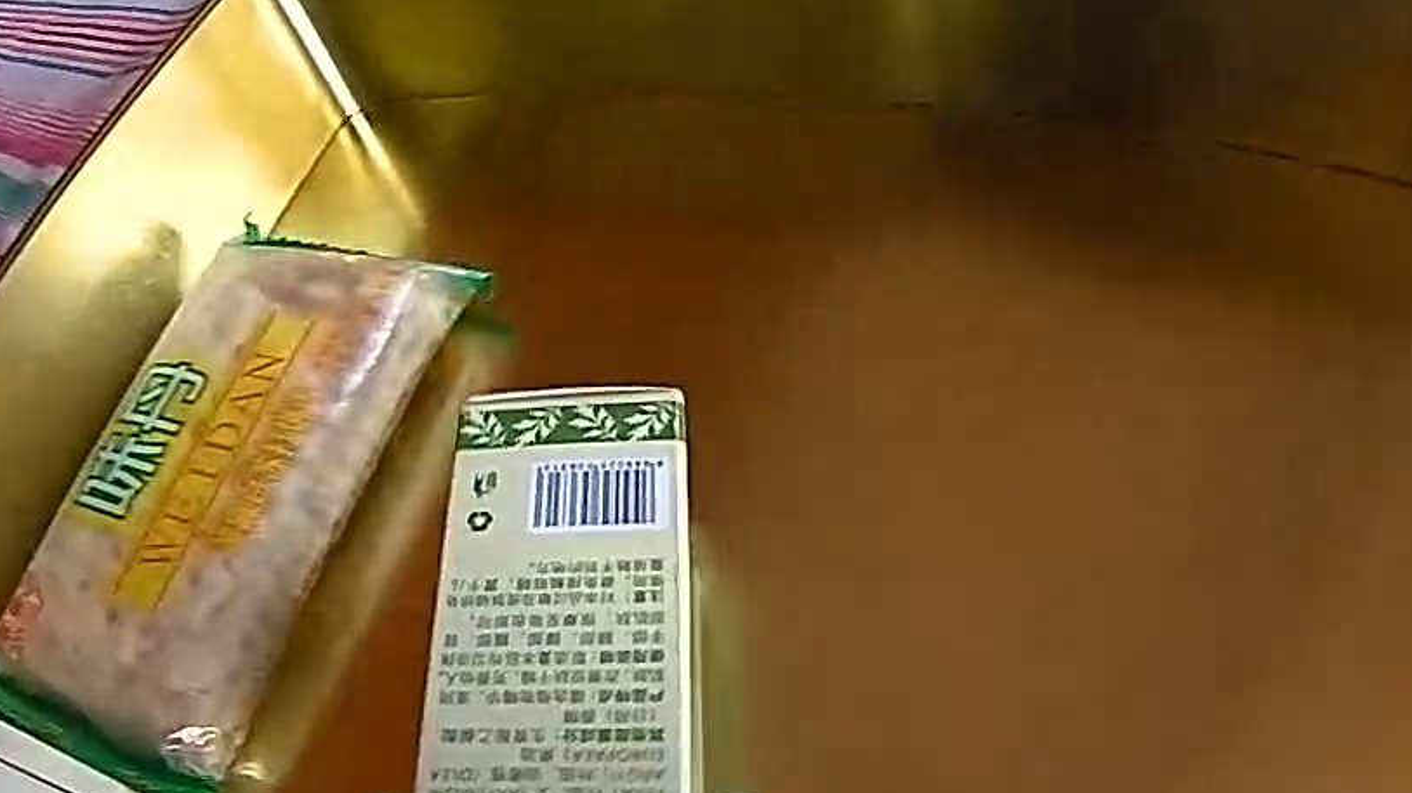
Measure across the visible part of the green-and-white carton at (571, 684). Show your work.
Real size ≈ 3.0 cm
Opposite edges: (425, 675), (698, 692)
Size in the image = √((698 − 425)² + (692 − 675)²) = 274 px
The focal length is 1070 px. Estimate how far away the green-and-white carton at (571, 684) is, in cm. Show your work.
Depth = focal length × real size ÷ size in the image = 1070 × 3.0 ÷ 274 = 11.7 cm
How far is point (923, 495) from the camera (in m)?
0.15
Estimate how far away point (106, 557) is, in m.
0.17
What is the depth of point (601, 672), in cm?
11.4
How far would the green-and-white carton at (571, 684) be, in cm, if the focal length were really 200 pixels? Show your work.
Depth = focal length × real size ÷ size in the image = 200 × 3.0 ÷ 274 = 2.2 cm
